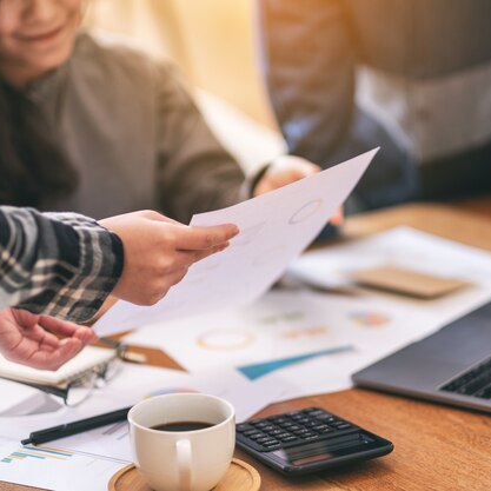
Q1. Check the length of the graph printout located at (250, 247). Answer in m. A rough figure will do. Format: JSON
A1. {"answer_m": 0.3}

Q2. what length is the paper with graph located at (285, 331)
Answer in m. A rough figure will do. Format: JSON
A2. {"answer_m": 0.3}

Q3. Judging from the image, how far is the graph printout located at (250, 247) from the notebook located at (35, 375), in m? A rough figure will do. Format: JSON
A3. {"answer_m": 0.2}

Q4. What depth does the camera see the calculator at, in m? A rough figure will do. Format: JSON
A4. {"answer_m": 1.1}

